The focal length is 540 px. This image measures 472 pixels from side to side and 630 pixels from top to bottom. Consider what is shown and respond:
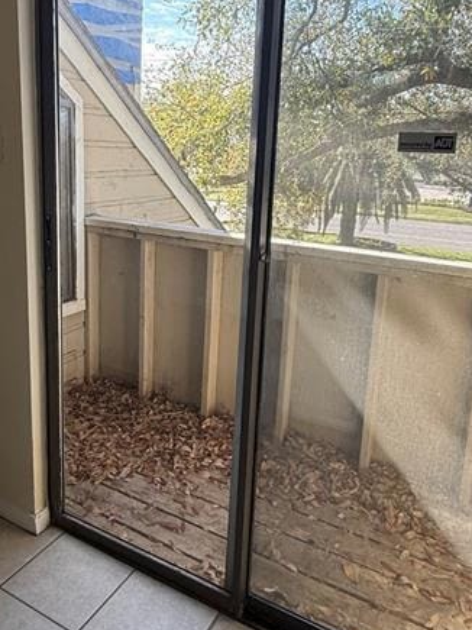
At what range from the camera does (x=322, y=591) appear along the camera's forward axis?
1.75m

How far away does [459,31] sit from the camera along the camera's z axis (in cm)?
115

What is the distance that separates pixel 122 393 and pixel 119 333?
0.30 m

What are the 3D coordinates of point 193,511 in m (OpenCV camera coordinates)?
(-0.18, 0.76, 2.23)

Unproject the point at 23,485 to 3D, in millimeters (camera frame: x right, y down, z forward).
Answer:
(-787, 619, 2020)

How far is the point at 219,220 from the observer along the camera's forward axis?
198cm

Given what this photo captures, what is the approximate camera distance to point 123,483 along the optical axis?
235 centimetres

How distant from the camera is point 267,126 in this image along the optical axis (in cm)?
136

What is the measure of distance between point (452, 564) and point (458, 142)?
1099 millimetres

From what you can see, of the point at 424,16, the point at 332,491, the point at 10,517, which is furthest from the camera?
the point at 10,517

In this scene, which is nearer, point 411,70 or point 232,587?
point 411,70

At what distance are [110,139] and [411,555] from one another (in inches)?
66.8

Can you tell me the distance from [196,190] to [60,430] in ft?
3.31

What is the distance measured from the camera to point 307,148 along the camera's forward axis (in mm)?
1361

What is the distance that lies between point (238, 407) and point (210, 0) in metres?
1.21

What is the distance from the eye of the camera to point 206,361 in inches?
99.4

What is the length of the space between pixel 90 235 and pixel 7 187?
700 millimetres

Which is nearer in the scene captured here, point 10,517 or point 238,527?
point 238,527

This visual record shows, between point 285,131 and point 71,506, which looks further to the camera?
point 71,506

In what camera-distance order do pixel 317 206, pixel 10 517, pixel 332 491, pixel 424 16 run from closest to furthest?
pixel 424 16 → pixel 317 206 → pixel 332 491 → pixel 10 517

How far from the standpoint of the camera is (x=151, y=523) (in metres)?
2.15

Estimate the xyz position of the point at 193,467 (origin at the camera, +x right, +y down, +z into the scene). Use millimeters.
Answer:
(-197, 655, 2464)

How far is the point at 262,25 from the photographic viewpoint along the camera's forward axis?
1.29 m
